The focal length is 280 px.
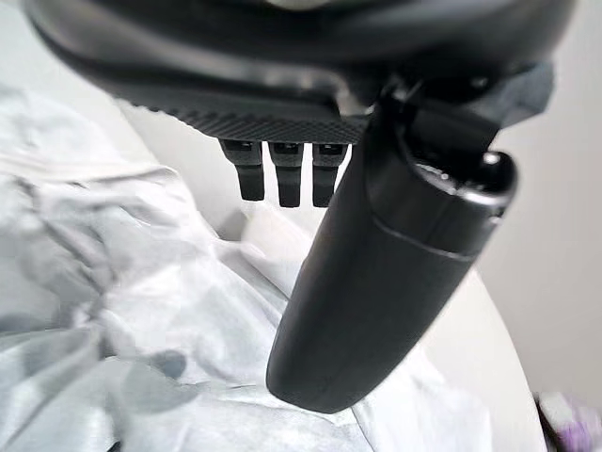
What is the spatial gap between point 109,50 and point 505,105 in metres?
0.069

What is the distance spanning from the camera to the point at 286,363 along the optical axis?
0.092 m

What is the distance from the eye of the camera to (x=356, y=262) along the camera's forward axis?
0.211 feet

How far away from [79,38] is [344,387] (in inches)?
4.11

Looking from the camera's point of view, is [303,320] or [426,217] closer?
[426,217]

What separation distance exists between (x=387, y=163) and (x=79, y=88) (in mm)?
355

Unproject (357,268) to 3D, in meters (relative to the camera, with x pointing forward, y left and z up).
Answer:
(0.065, -0.010, -0.007)

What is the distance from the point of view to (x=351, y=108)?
0.057 meters

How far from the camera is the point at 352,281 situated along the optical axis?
0.219ft

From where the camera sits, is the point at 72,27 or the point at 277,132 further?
the point at 277,132

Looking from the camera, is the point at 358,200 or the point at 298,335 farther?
the point at 298,335

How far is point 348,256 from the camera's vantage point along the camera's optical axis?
0.065 m

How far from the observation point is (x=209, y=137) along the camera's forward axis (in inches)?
12.94

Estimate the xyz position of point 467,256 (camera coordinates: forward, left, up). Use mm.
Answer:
(59, -32, -4)

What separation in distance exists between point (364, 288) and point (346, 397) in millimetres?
49

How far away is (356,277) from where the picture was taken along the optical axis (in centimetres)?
6.6

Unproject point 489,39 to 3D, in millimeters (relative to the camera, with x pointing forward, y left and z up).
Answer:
(44, -27, 30)

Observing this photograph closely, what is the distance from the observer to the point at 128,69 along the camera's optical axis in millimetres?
49

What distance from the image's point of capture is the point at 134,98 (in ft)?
0.183

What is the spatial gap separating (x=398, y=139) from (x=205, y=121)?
0.043 m
